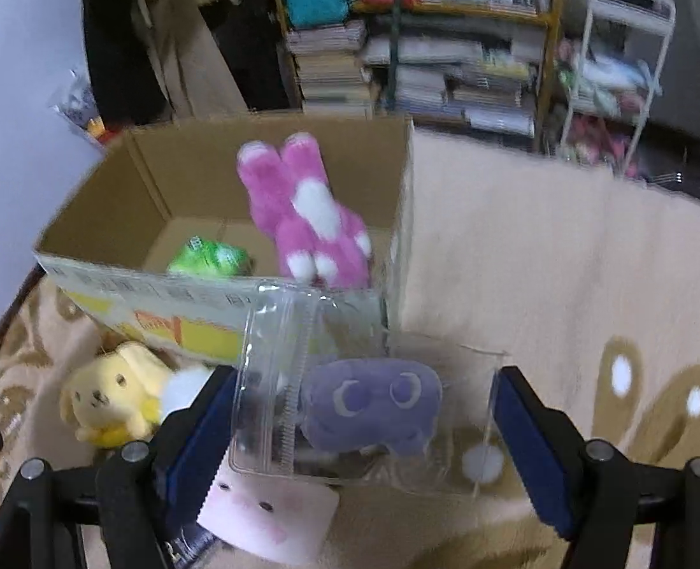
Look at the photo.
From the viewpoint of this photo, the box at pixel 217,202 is 348 millimeters away.
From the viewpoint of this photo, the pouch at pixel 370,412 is 107 millimeters away.
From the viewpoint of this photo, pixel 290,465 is 111 millimeters away.
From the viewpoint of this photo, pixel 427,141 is 421 millimeters away.
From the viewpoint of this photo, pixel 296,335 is 122 millimeters away.
